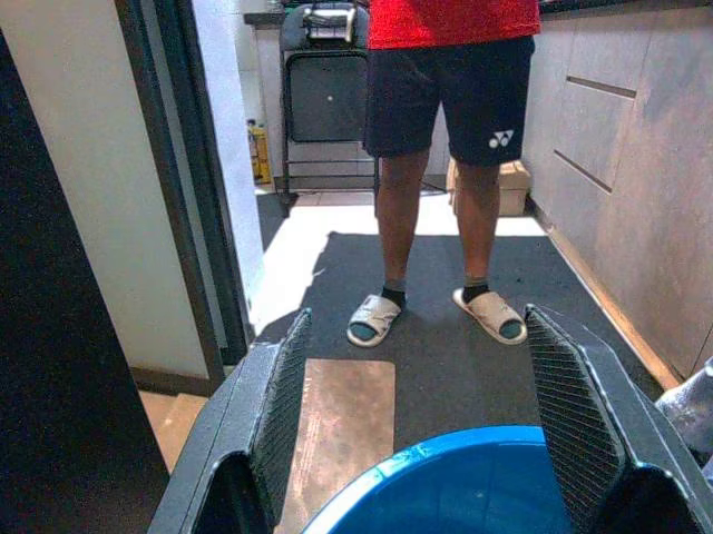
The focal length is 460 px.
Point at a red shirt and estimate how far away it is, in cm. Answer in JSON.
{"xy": [402, 22], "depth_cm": 90.7}
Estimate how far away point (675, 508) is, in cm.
6.5
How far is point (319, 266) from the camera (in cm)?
152.7
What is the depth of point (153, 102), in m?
0.747
